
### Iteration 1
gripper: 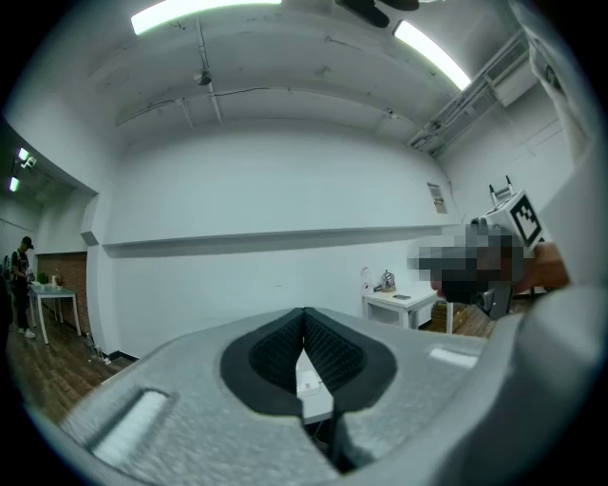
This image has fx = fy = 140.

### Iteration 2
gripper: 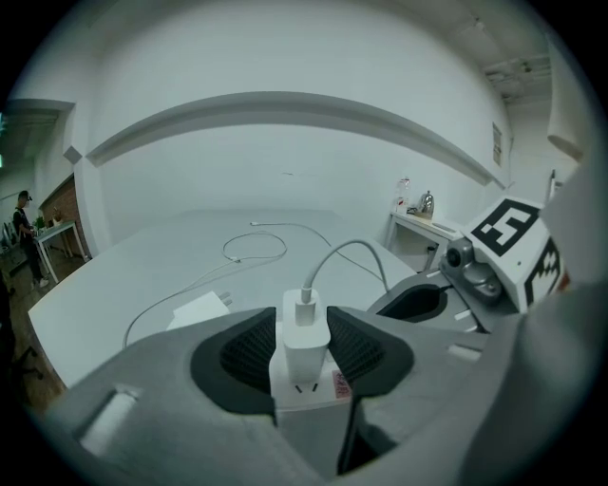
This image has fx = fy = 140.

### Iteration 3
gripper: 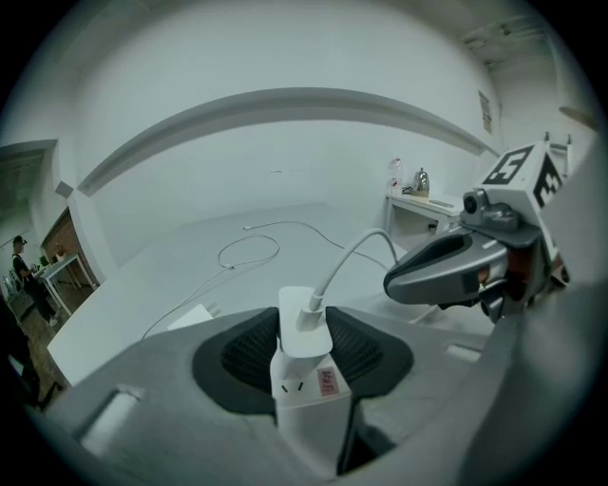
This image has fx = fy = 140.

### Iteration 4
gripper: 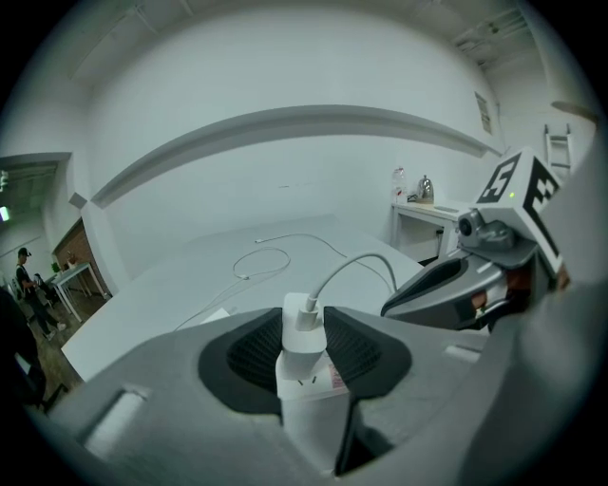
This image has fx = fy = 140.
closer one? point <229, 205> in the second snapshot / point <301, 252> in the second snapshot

Point <301, 252> in the second snapshot

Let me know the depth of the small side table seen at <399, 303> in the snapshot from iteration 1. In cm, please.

93 cm

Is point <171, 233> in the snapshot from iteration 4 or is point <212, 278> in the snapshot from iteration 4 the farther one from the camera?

Point <171, 233> in the snapshot from iteration 4

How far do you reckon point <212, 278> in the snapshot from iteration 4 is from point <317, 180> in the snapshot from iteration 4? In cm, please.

92 cm

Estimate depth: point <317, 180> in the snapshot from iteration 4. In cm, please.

101 cm

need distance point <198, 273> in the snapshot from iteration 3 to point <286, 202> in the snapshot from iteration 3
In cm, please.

82 cm

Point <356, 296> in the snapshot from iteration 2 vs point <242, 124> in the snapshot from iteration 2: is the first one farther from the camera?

No

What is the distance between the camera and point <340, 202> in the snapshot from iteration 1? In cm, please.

148 cm

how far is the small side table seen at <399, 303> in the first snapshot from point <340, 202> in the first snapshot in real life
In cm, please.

110 cm

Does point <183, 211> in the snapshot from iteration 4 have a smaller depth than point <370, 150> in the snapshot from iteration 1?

Yes

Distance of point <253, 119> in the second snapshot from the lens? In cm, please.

79 cm

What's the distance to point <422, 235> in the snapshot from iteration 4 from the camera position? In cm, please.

115 cm

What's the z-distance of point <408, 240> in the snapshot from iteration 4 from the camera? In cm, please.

115 cm

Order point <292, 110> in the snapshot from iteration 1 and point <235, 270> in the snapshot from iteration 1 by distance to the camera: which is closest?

Point <235, 270> in the snapshot from iteration 1

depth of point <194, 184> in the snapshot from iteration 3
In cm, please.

89 cm

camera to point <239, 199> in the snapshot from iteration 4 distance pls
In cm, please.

102 cm

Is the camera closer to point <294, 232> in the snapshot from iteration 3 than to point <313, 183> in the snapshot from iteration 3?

Yes

